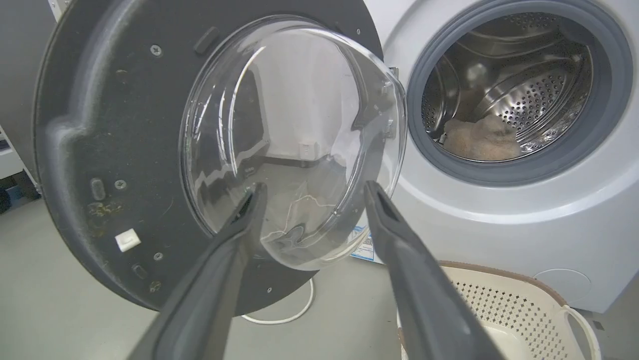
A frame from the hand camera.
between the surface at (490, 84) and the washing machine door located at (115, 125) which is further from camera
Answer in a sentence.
That would be the surface at (490, 84).
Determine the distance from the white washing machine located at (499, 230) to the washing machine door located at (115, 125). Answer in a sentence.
I'd say 65.6 centimeters.
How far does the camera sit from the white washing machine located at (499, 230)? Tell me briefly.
Roughly 51.3 centimeters from the viewpoint.
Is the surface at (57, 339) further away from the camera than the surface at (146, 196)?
Yes.
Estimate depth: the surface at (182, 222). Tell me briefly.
Around 22.3 centimeters.
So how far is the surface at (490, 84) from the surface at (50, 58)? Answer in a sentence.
The distance is about 92.3 centimeters.
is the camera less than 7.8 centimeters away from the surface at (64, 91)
No.
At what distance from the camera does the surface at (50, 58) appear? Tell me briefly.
Roughly 15.3 centimeters.
